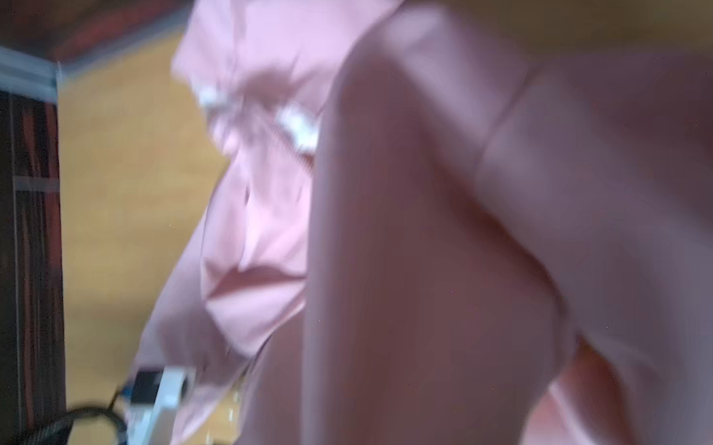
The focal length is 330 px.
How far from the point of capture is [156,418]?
29.4cm

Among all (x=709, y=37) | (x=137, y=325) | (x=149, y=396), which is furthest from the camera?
(x=137, y=325)

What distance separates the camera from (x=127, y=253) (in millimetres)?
510

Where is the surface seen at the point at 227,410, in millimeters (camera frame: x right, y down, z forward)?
(-172, 231, 434)

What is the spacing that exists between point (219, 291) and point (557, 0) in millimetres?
416

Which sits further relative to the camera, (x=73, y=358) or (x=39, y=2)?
(x=73, y=358)

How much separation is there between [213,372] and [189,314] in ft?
0.231

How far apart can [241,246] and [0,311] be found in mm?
557

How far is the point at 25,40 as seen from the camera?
0.484m

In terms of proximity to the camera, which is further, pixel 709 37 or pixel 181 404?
pixel 181 404

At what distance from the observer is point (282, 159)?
0.339 metres

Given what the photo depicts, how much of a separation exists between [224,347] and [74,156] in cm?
47.5

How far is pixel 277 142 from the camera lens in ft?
1.109

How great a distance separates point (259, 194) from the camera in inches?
13.66

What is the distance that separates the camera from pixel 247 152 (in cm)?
34.4

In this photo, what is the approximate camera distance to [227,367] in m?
0.390

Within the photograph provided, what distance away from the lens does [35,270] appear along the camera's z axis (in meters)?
0.606

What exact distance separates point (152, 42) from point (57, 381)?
2.097 feet

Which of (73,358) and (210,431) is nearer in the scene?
(210,431)

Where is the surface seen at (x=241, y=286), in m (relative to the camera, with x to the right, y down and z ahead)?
(-0.131, 0.068, 0.367)

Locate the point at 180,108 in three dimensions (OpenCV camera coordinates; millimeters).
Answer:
(-256, -156, 452)

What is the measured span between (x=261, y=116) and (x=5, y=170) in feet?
1.964

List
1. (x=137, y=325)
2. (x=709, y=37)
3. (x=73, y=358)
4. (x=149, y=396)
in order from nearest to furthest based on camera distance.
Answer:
(x=709, y=37)
(x=149, y=396)
(x=137, y=325)
(x=73, y=358)
